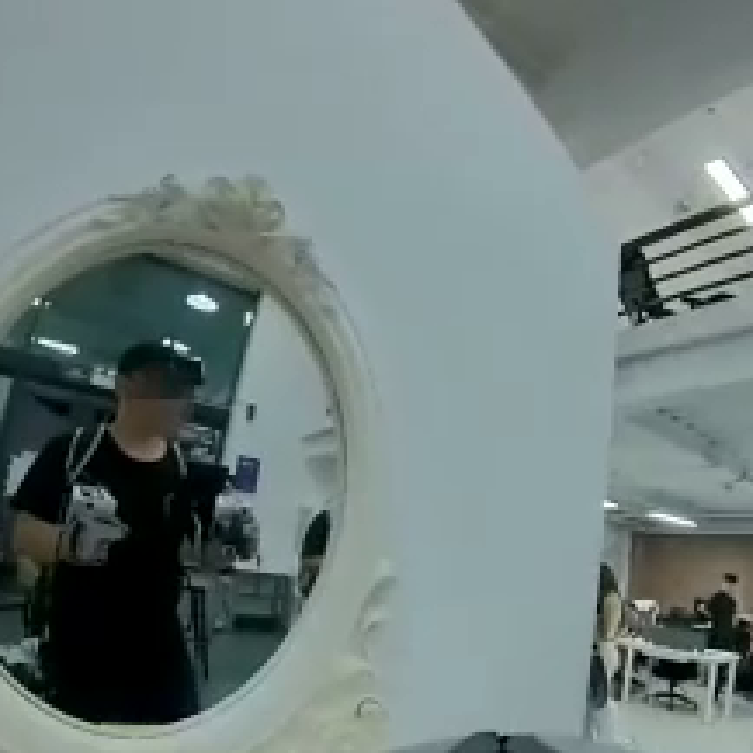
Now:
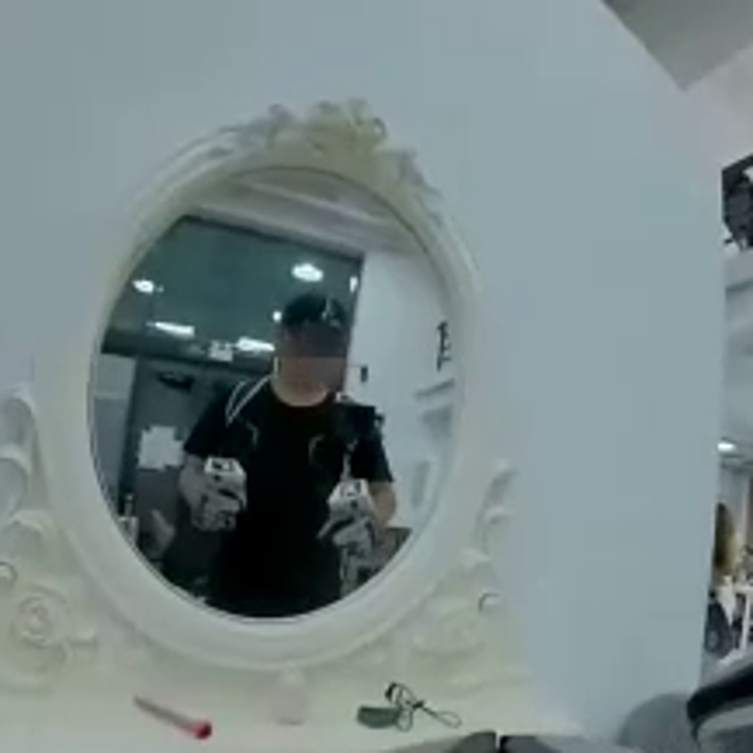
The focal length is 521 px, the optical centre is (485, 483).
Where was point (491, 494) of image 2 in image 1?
[371, 598]
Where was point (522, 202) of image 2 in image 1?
[420, 295]
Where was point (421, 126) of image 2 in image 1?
[323, 209]
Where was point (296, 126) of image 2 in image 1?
[188, 201]
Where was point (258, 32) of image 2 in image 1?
[163, 90]
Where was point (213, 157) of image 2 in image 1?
[95, 229]
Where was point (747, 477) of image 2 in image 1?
[630, 533]
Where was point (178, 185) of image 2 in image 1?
[54, 257]
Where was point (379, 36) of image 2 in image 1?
[291, 106]
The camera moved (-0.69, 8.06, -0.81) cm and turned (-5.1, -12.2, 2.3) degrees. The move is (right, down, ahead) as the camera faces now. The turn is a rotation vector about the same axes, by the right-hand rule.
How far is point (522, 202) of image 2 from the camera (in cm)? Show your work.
Match in image 1: (420, 295)
Lens distortion: too large to triangulate
Estimated depth ≈ 75.4 cm
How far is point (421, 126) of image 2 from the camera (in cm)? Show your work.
Match in image 1: (323, 209)
Lens distortion: too large to triangulate
Estimated depth ≈ 66.3 cm
